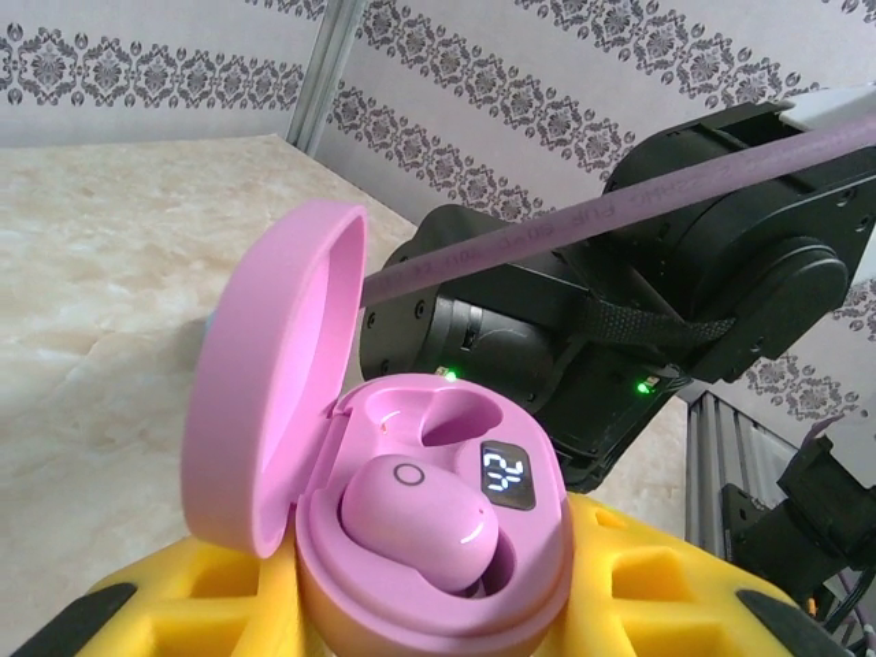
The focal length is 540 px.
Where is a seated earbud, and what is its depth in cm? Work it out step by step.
Location: (408, 509)
Endpoints: (351, 479), (493, 556)
Span in the image = sqrt((493 - 351)^2 + (556 - 479)^2) = 162 px
True span: about 2.1 cm
Distance = focal length * true span / span in the image = 540 * 2.1 / 162 = 7.0 cm
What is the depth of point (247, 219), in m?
0.582
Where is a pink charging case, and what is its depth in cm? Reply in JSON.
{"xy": [241, 505], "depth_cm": 5.9}
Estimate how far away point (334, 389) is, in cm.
10.2
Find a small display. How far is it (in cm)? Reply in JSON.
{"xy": [507, 475], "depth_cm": 8.4}
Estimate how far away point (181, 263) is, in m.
0.472
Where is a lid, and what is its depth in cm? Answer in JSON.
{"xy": [278, 342], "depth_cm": 5.8}
